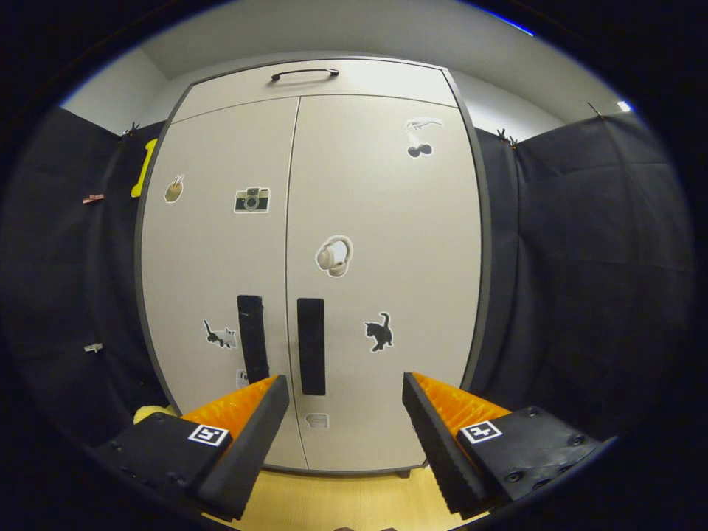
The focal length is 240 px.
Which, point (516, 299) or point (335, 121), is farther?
point (516, 299)

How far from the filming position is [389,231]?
0.279 metres

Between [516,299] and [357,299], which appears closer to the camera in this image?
[357,299]

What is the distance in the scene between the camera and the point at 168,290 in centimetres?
27.8

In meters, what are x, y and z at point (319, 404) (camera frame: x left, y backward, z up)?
(0.049, -0.293, -0.235)

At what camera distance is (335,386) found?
0.290 meters

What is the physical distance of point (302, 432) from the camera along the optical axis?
0.298 meters

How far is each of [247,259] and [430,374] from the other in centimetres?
30.8

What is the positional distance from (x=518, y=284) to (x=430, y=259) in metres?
0.799

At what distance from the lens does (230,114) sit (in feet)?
0.869

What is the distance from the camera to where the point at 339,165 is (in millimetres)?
272

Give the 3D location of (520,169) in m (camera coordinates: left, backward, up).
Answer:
(-0.757, -0.786, 0.497)

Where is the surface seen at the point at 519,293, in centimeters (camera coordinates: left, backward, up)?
(-69.1, -80.0, -12.8)

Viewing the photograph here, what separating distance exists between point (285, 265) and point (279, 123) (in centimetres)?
23.2

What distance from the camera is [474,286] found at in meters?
0.284

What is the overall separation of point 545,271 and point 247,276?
95.0cm

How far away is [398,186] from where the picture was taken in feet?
0.905

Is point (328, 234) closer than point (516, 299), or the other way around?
point (328, 234)

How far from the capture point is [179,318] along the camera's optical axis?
0.919ft

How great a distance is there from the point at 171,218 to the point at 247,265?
16.3cm

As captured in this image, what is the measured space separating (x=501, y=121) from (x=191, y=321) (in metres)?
1.719
